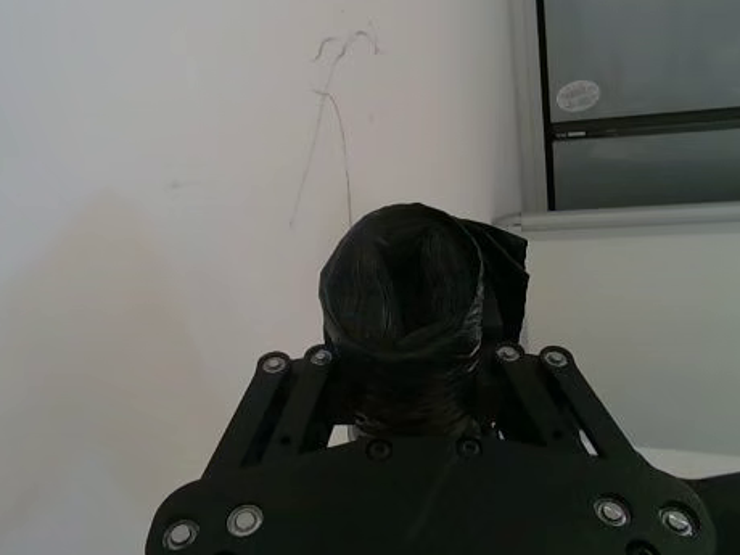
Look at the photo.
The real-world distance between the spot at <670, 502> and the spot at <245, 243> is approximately 23cm.
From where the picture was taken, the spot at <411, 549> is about 11cm away.
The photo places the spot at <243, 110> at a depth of 30cm.
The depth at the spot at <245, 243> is 30cm.
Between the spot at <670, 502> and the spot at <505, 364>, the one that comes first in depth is the spot at <670, 502>.
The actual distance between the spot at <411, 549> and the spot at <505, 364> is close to 6cm.
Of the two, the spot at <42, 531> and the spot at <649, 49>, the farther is the spot at <649, 49>.
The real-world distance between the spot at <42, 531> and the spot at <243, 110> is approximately 19cm.
